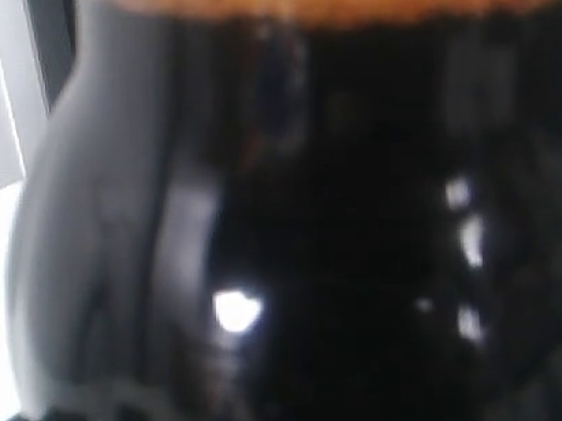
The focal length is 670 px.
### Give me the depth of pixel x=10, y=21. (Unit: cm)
Approximately 94.0 centimeters

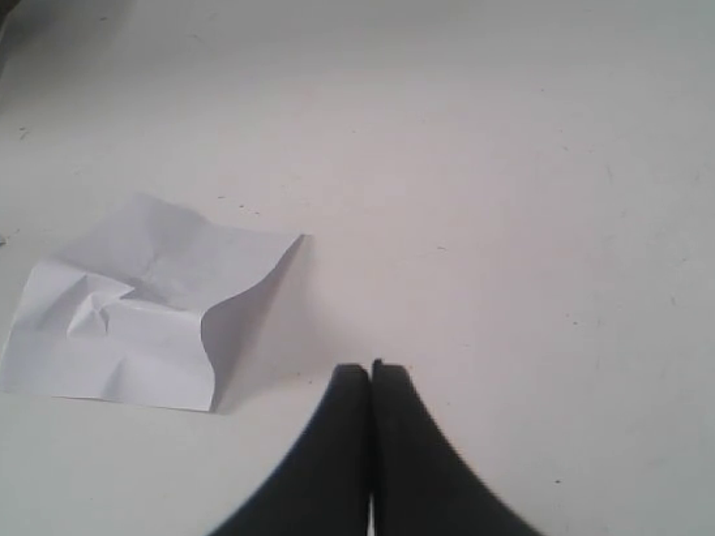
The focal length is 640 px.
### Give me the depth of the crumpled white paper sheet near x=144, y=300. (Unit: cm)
Approximately 29.2 centimeters

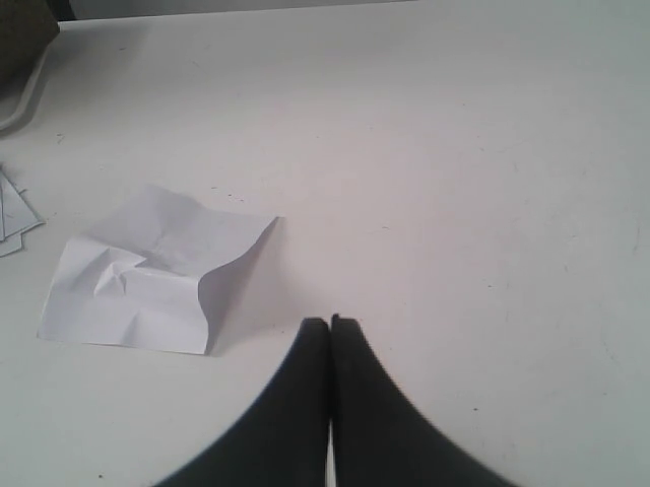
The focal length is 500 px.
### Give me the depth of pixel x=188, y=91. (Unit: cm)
Approximately 50.3 centimeters

